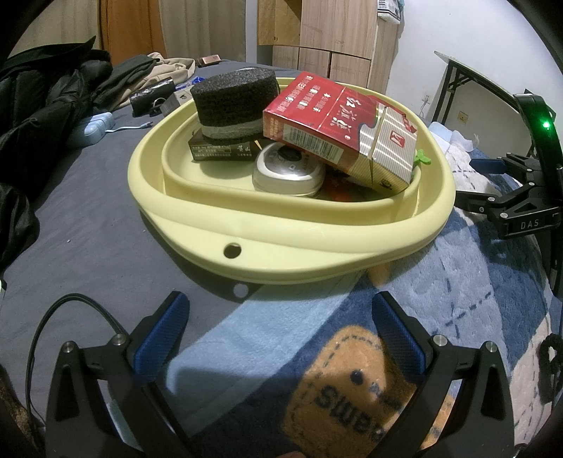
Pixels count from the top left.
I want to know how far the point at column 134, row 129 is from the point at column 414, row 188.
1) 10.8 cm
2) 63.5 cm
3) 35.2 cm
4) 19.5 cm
3
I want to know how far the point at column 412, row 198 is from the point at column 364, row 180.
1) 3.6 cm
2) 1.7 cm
1
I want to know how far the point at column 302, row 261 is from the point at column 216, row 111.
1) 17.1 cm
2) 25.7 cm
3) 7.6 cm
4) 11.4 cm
4
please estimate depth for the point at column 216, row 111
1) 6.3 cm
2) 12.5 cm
2
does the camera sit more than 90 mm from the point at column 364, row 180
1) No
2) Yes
2
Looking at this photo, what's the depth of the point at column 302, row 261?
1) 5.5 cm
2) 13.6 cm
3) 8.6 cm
3
